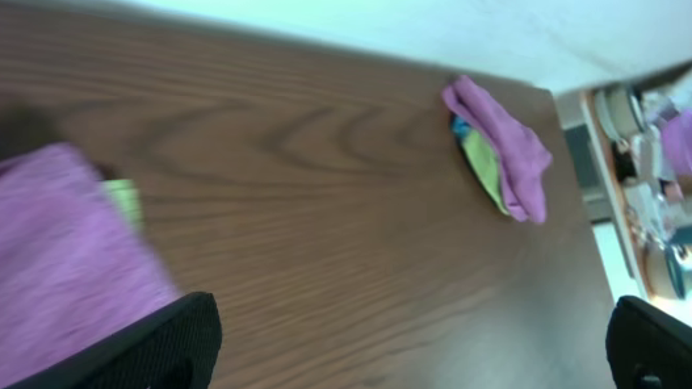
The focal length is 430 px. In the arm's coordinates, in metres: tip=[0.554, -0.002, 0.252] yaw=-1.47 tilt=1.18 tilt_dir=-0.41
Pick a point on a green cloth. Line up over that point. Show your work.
Green cloth: pixel (121, 191)
Going straight down, the gripper lands at: (65, 356)
Offset right in the image ≈ -0.009 m (as if seen from straight overhead; perspective puts the point's pixel right of the landing spot)
Offset up in the image ≈ 0.092 m
Image right, in the arm's axes = (cos(yaw), sin(yaw)) = (cos(-1.47), sin(-1.47)) = (0.101, -0.995)
Image up, in the arm's axes = (-sin(yaw), cos(yaw)) = (0.995, 0.101)
Move = offset right · image right + offset up · image up = -0.009 · (0.101, -0.995) + 0.092 · (0.995, 0.101) = (0.091, 0.018) m
New position = tip + move = (0.554, -0.002) + (0.091, 0.018) = (0.645, 0.016) m
Distance to move = √(0.091² + 0.018²) = 0.093 m
Lined up already (within 0.02 m)? 0.093 ≥ 0.02, so no
